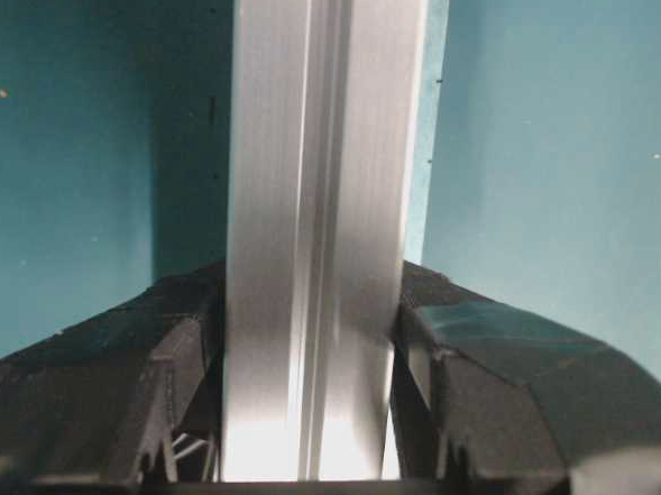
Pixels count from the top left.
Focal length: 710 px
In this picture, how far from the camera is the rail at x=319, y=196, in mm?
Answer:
Depth: 116 millimeters.
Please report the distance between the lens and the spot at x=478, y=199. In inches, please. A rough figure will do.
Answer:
Maybe 7 inches.
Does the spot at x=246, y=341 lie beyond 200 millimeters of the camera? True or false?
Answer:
False.
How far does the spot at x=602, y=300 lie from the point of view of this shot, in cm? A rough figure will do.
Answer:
Approximately 18 centimeters.
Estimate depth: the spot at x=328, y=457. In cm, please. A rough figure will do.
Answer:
Looks like 13 centimeters.
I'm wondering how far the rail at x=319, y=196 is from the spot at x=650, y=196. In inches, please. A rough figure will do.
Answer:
I'd say 4 inches.
